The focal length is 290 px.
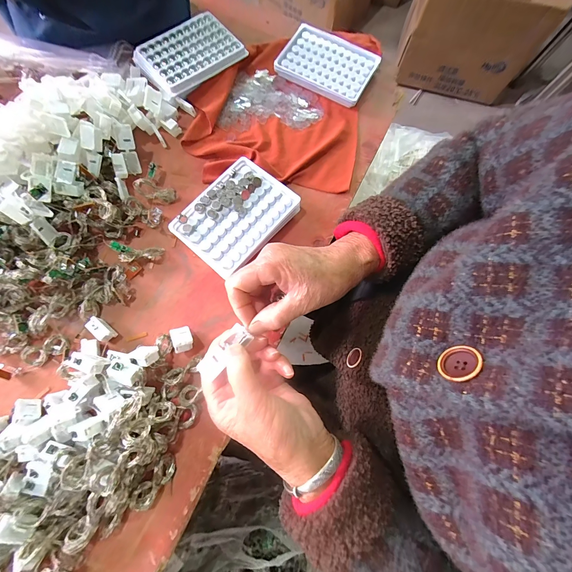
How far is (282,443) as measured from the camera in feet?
0.69

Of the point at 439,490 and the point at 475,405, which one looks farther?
the point at 439,490

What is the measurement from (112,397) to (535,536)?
1.016ft

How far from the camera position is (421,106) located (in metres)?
1.08

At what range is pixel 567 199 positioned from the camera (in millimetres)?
153

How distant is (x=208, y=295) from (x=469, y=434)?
0.27 m

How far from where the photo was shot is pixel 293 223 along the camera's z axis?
1.173 feet

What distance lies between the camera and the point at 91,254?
333 millimetres

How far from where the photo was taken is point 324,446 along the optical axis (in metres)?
0.23

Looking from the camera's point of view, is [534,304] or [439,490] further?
[439,490]

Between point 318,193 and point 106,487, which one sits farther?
point 318,193

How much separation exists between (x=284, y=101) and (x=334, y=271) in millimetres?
299

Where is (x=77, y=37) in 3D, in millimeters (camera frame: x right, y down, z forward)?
(-275, -328, 378)

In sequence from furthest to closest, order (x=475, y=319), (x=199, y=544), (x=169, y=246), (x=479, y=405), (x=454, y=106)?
(x=454, y=106) > (x=199, y=544) > (x=169, y=246) > (x=475, y=319) > (x=479, y=405)

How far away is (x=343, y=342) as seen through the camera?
0.35 m

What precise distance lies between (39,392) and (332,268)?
12.91 inches

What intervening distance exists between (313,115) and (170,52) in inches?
8.19

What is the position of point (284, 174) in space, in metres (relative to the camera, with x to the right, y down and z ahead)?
(-0.002, -0.145, 0.373)

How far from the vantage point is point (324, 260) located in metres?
0.25

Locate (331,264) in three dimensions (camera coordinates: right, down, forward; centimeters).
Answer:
(4.1, -1.9, 25.3)

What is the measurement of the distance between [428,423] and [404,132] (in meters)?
0.88

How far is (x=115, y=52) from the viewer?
0.38 meters

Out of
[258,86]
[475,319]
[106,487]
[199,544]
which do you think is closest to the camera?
[475,319]
